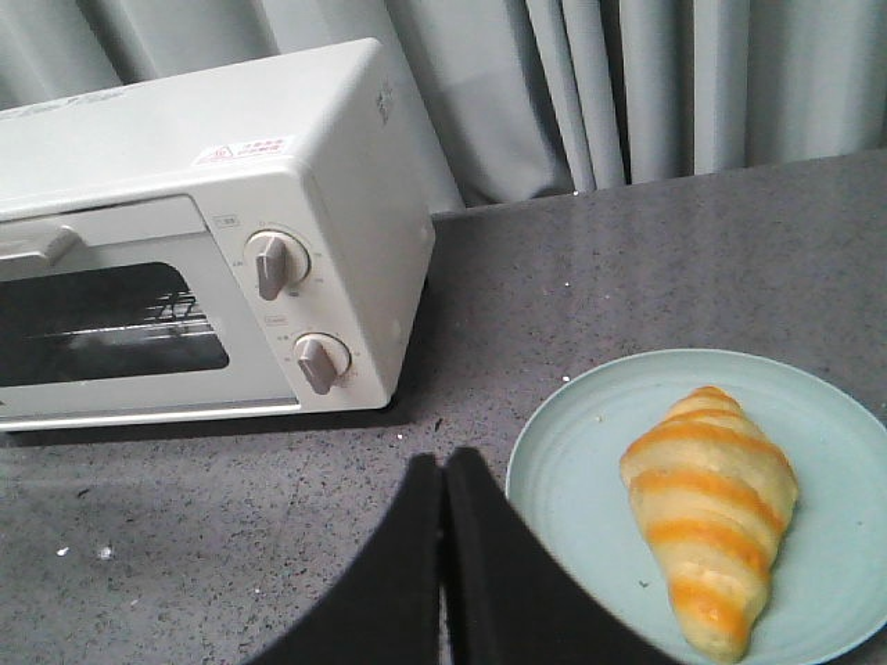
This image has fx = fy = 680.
Pick whichever of the bread and the pale green plate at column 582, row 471 is closer to the fingertips.
=> bread
